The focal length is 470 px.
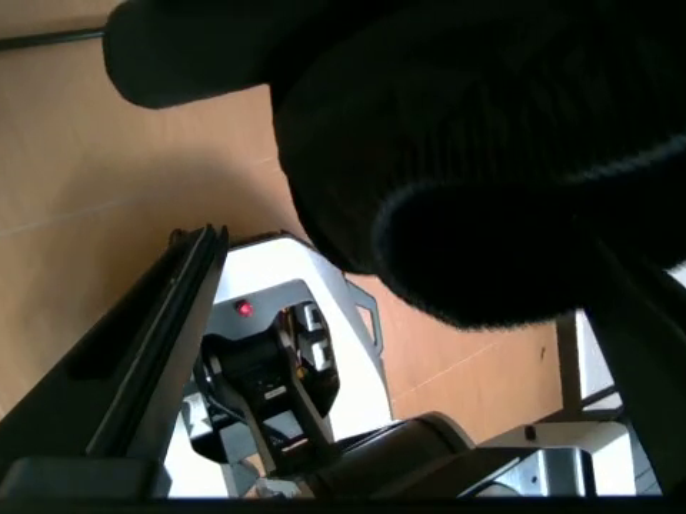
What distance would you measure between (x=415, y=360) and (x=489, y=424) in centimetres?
47.3

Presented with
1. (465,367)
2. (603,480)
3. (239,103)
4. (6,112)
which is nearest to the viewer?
(603,480)

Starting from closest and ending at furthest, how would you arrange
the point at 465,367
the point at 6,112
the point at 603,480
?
the point at 603,480
the point at 6,112
the point at 465,367

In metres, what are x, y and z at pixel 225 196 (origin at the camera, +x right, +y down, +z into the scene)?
(-0.277, -0.144, 1.115)

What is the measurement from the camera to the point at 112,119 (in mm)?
986

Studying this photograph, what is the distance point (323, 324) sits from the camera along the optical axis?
1.01m

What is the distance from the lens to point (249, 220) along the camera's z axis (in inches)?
45.18

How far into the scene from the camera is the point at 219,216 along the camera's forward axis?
111.2cm

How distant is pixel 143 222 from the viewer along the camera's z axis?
40.89 inches

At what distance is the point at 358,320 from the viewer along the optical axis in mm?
1047

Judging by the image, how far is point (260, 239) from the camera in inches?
35.85

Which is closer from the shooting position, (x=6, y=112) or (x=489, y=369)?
(x=6, y=112)

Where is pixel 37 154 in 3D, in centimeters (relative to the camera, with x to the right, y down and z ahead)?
(-59.8, -20.1, 93.6)

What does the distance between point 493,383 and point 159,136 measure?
1.33 meters

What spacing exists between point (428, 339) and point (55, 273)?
1020 millimetres

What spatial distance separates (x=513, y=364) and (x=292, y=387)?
1.06m

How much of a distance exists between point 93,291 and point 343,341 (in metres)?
0.54

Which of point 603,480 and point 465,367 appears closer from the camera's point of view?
point 603,480

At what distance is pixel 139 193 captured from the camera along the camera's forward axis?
1029 millimetres

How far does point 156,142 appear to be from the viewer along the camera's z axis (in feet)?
3.38

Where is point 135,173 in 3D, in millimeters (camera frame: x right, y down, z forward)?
(-446, -180, 1019)

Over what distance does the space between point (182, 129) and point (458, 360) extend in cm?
109.4

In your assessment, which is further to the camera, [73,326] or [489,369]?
[489,369]
